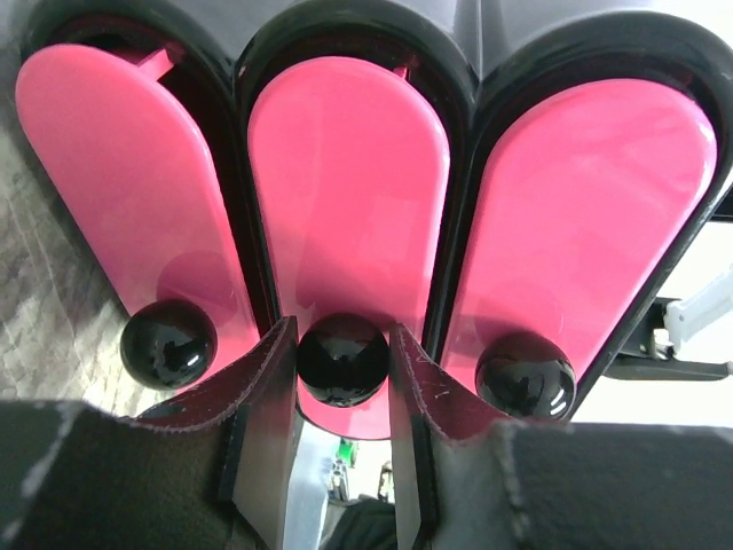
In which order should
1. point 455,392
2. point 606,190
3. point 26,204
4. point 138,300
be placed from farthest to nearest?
point 138,300
point 26,204
point 606,190
point 455,392

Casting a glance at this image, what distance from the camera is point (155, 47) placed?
106mm

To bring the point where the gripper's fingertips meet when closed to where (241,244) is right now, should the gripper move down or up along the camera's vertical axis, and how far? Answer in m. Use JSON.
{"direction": "up", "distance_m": 0.028}

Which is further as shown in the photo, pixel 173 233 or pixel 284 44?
pixel 173 233

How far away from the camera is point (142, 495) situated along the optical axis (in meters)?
0.043

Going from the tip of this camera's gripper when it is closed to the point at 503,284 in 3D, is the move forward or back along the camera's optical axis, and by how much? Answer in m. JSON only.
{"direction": "back", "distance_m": 0.018}

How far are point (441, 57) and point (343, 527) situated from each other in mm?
1092

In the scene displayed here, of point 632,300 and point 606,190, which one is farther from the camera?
point 632,300

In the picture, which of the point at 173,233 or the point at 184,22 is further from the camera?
the point at 173,233

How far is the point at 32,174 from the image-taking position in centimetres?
12.8

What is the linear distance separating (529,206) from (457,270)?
0.098ft

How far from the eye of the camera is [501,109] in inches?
4.07

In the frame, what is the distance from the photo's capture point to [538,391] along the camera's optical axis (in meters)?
0.131

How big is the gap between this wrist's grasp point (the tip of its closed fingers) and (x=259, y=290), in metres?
0.032

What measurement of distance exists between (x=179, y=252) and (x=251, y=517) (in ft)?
0.293

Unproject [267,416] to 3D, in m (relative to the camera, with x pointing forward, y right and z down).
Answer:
(0.078, -0.017, 0.024)

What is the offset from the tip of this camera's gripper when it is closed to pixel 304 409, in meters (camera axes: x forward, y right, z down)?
(0.035, -0.019, 0.036)

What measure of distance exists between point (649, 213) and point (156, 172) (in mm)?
127

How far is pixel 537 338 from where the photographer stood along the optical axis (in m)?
0.138

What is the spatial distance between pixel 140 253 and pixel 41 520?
0.123 meters

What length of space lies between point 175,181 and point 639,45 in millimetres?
113

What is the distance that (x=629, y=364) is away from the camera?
55.5 centimetres

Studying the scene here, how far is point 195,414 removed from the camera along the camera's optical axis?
0.236 feet

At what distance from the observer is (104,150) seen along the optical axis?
0.116m

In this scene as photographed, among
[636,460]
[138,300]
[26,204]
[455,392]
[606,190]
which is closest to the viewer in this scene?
[636,460]

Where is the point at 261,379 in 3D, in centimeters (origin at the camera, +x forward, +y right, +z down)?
(9.3, -2.1, 2.1)

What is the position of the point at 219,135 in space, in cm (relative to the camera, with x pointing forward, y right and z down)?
(11.7, -3.8, -3.7)
